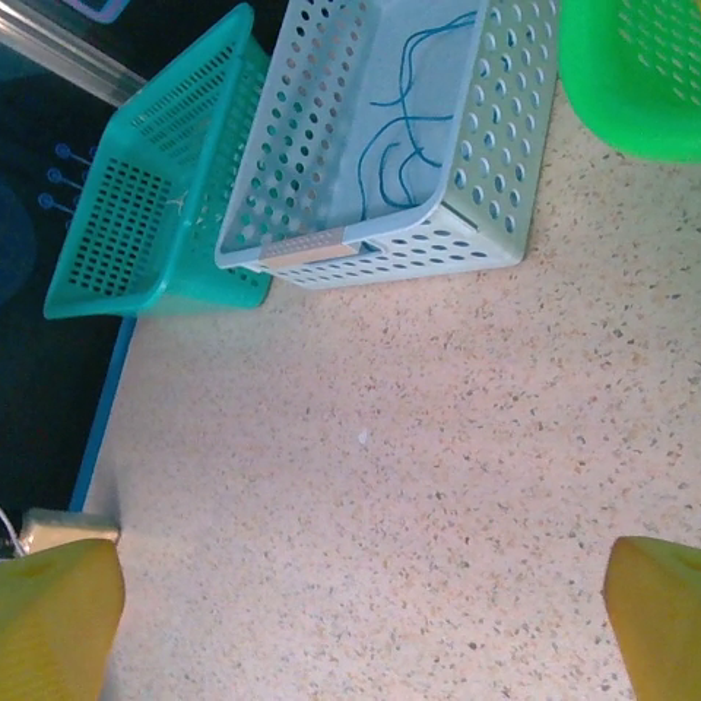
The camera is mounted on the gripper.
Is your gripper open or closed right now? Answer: It's open.
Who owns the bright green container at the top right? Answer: I can't tell from the photo.
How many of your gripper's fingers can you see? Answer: Two.
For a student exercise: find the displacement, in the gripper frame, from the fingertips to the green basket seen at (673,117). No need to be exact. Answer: Right by 93 mm / up by 61 mm / forward by 114 mm.
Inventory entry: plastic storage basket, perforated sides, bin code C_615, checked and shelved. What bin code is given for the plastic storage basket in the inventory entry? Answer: C_615
